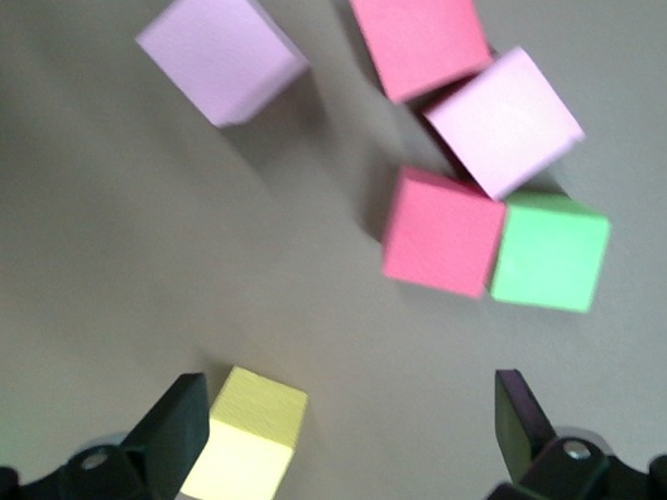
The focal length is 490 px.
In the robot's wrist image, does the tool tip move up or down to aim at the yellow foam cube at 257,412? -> down
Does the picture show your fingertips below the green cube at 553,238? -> yes
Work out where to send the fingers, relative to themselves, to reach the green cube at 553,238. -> 10.9 centimeters to the right, 2.4 centimeters up, 11.8 centimeters forward
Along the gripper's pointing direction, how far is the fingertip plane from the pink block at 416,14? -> 10.9 centimeters
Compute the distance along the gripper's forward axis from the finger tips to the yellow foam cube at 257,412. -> 16.1 centimeters
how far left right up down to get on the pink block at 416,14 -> 2.8 centimeters to the right, 14.5 centimeters up
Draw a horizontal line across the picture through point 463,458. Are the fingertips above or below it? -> above
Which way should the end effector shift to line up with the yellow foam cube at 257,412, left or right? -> left
